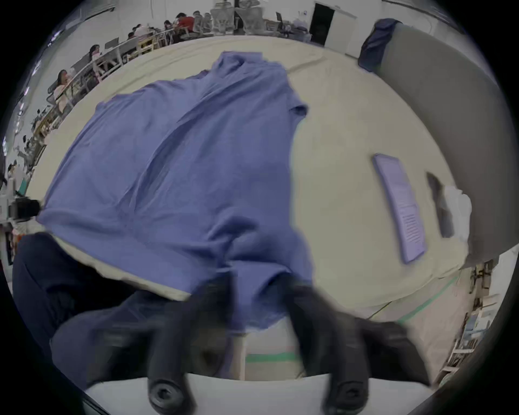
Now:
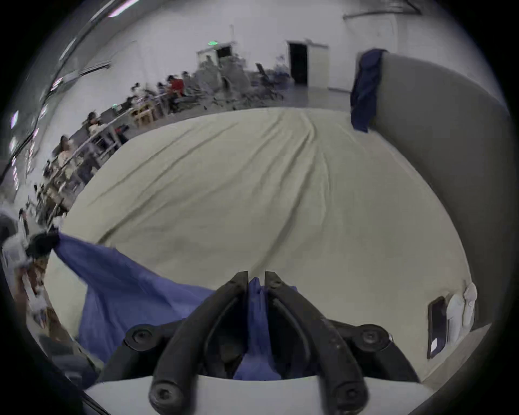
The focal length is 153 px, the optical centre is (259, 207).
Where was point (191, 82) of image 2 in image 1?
[201, 21]
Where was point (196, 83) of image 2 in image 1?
[207, 22]
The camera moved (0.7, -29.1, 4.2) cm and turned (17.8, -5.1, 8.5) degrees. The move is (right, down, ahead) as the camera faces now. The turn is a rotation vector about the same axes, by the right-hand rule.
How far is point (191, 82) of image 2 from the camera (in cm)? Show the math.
In image 1: (201, 21)
Lens distortion: too large to triangulate
Depth by eye ≈ 322.6 cm
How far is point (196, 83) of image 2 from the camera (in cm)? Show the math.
In image 1: (207, 22)
Lens distortion: too large to triangulate
Depth by eye ≈ 351.6 cm
